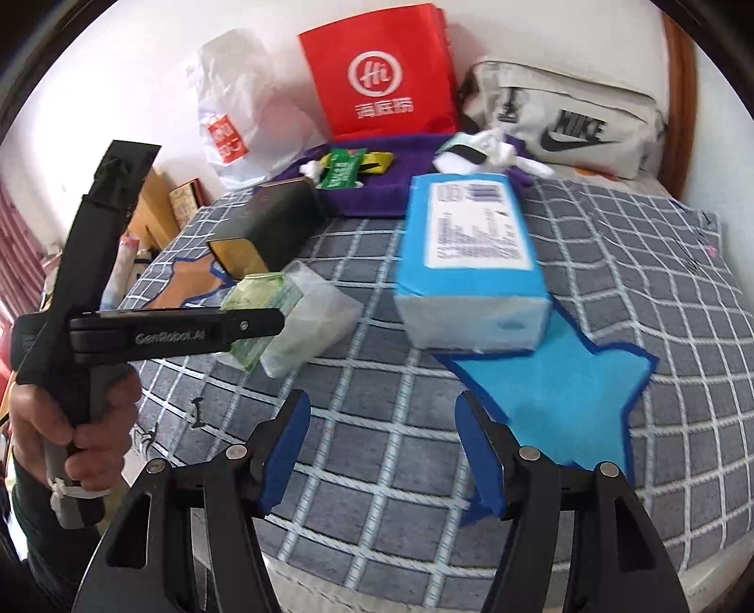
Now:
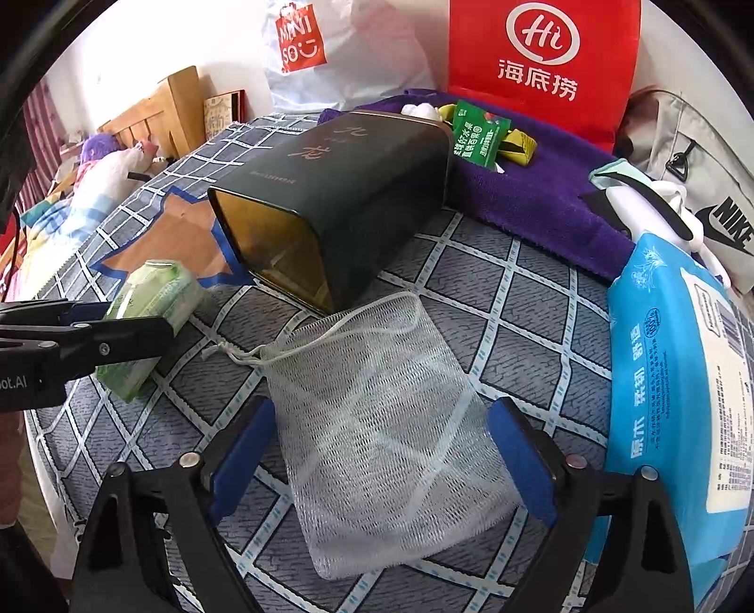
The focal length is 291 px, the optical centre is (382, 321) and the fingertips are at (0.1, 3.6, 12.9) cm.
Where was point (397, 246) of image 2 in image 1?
[301, 245]
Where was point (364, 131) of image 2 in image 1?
[267, 197]
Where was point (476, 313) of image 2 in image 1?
[338, 259]
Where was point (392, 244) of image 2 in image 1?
[294, 244]
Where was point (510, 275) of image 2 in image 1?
[358, 236]
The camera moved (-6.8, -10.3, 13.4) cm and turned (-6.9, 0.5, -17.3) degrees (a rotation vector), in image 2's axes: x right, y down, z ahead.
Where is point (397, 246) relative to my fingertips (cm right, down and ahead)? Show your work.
Same point in image 1: (301, 245)
Lens distortion: too large to triangulate
Estimated depth ≈ 15.4 cm
Right of the camera = (x − centre x) × depth / focal length = (397 − 382) × 15.4 / 291 = 0.8 cm
Down from the camera = (y − centre y) × depth / focal length = (246 − 321) × 15.4 / 291 = -4.0 cm
Offset = (right, down, depth) − fingertips = (0.8, -4.0, 15.4) − (0.1, 3.6, 12.9) = (0.7, -7.6, 2.5) cm
If I closed now, would that point be between the fingertips? no
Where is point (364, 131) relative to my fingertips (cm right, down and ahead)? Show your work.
Same point in image 1: (267, 197)
Lens distortion: too large to triangulate
Estimated depth ≈ 13.0 cm
Right of the camera ≈ -1.0 cm
Down from the camera ≈ -10.0 cm
Offset = (right, down, depth) − fingertips = (-1.0, -10.0, 13.0) − (0.1, 3.6, 12.9) = (-1.1, -13.6, 0.1) cm
If I closed now, would that point be between the fingertips? no
